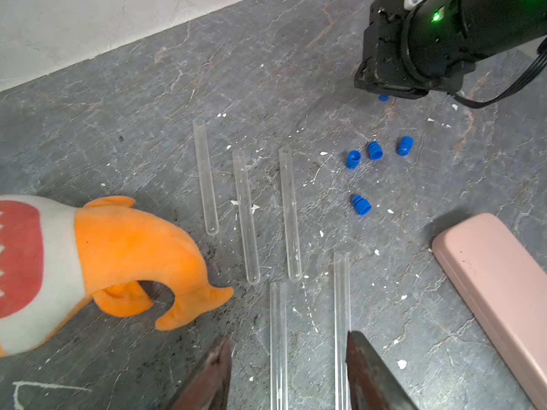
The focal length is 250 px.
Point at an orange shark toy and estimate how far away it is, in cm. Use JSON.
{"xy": [30, 256], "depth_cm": 18.0}
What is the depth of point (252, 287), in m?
0.251
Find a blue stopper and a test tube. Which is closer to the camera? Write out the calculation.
Blue stopper: at (363, 207), depth: about 27.5 cm
Test tube: at (238, 155), depth: about 31.4 cm
Comparison: 27.5 < 31.4
Closer: blue stopper
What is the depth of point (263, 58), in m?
0.387
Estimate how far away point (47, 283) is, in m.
0.184
